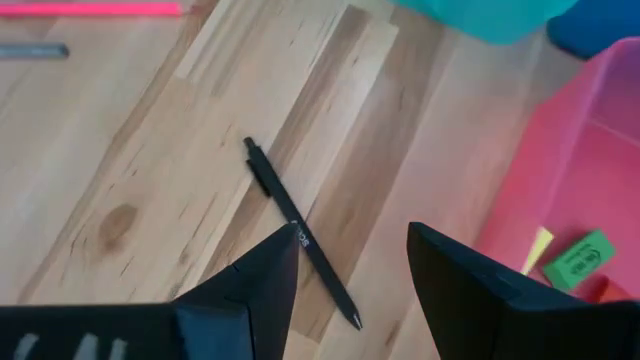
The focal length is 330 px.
**If you cut the photo vertically between the green eraser at pixel (578, 261) and the black pen at pixel (323, 267), would the black pen at pixel (323, 267) be on the right-hand piece?
(A) yes
(B) no**
B

**Would 'it's to the right of the green eraser at pixel (578, 261)' be a correct hint for locating the black pen at pixel (323, 267) in this photo?
(A) yes
(B) no**
B

